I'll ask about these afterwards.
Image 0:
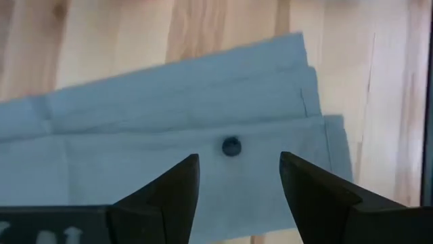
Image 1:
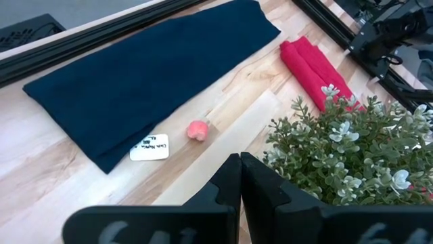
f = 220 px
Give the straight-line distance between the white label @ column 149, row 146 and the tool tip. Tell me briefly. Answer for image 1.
It measures 8.3 inches.
